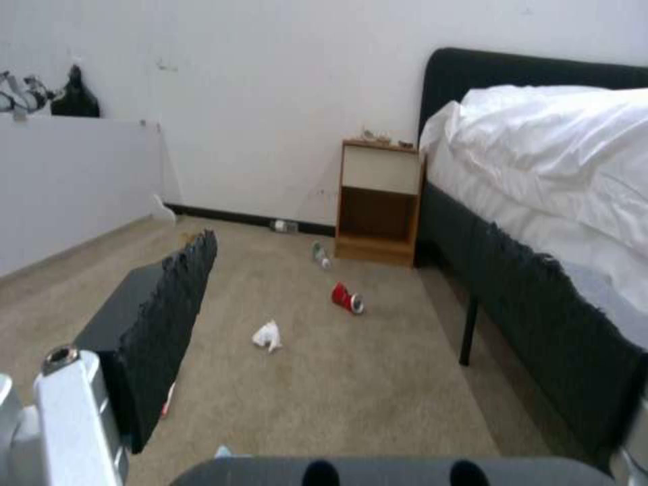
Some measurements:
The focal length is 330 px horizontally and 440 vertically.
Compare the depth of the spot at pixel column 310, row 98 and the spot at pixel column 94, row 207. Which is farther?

the spot at pixel column 310, row 98

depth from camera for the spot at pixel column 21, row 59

194cm

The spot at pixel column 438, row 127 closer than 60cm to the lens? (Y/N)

N

